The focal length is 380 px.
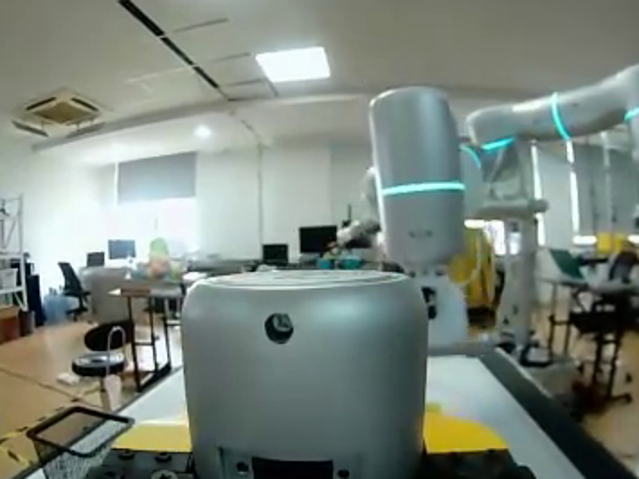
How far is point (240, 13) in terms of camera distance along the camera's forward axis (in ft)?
7.725

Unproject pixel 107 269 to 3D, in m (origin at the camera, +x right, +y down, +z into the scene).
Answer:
(-2.845, 0.379, 4.546)

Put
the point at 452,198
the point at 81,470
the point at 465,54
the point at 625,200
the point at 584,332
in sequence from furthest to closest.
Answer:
the point at 625,200 → the point at 465,54 → the point at 584,332 → the point at 452,198 → the point at 81,470

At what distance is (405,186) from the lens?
384 mm

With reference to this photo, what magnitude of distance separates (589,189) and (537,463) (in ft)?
16.196

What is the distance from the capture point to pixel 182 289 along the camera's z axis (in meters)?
2.209

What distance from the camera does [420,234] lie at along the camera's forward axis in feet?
1.256

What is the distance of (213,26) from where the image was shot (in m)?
2.481

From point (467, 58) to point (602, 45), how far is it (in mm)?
1322

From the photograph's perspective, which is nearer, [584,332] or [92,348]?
[92,348]

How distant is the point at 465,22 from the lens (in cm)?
245.1

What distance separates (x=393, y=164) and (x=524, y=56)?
3.450m

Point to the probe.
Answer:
[305,386]

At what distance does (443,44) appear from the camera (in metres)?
2.842

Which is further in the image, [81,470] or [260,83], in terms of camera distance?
[260,83]

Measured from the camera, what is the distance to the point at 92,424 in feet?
0.901

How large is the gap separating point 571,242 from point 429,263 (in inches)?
196.58

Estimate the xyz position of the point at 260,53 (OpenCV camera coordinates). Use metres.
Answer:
(-0.510, -1.622, 3.008)
